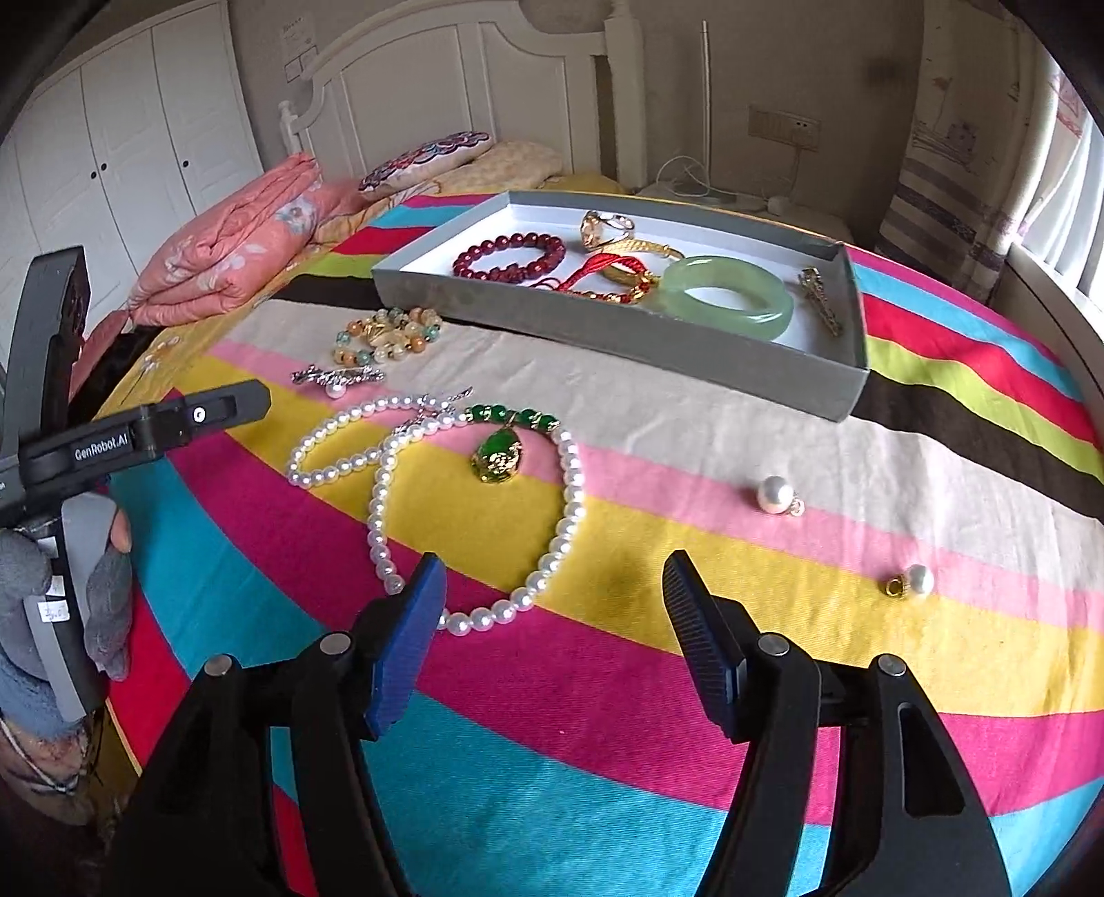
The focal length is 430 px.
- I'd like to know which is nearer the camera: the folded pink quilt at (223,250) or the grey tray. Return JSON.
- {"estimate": "grey tray"}
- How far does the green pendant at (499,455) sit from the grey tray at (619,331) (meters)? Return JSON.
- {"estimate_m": 0.081}
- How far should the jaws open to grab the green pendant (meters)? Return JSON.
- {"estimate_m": 0.022}
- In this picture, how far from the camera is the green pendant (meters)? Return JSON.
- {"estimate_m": 0.162}
